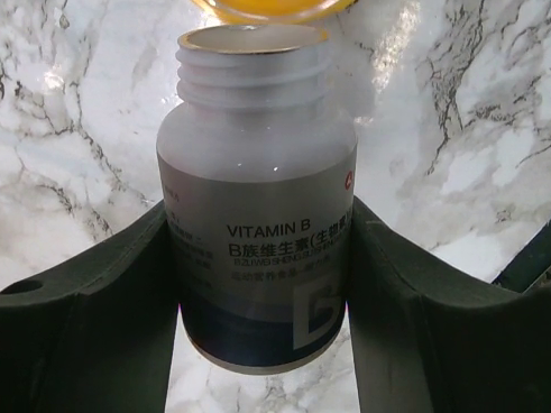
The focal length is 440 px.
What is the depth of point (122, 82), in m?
0.17
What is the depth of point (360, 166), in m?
0.18
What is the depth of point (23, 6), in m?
0.16
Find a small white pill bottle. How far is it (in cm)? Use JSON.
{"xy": [257, 152], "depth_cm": 9.1}
